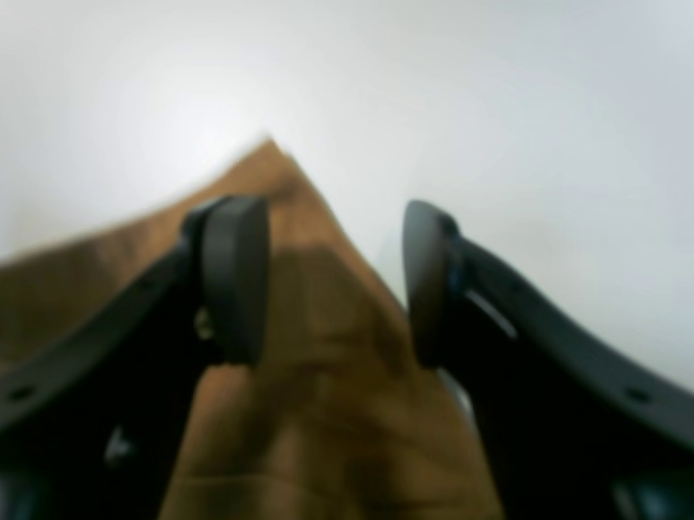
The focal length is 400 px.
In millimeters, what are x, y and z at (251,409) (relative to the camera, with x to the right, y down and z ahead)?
(-30, 46, 121)

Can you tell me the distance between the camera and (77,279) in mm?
147

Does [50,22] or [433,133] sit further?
[50,22]

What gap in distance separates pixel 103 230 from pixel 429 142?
0.446 feet

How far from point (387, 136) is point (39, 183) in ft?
0.525

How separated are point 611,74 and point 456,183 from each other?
60mm

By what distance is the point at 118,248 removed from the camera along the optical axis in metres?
0.152

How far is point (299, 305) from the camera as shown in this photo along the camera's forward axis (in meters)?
0.125

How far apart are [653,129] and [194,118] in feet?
0.539

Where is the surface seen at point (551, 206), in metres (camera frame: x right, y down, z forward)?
(0.064, -0.017, 0.127)

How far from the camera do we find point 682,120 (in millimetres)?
124

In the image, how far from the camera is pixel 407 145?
141mm

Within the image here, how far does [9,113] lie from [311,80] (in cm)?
15.9

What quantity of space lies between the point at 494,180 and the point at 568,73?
4.4cm

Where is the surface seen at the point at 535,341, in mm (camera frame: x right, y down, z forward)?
(30, 13, 65)

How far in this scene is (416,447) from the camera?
0.111m

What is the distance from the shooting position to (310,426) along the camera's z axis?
4.65 inches

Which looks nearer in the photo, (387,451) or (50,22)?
(387,451)

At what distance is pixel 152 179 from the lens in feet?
0.535

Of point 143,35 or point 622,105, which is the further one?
point 143,35

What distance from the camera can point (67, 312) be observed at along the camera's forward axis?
145 mm
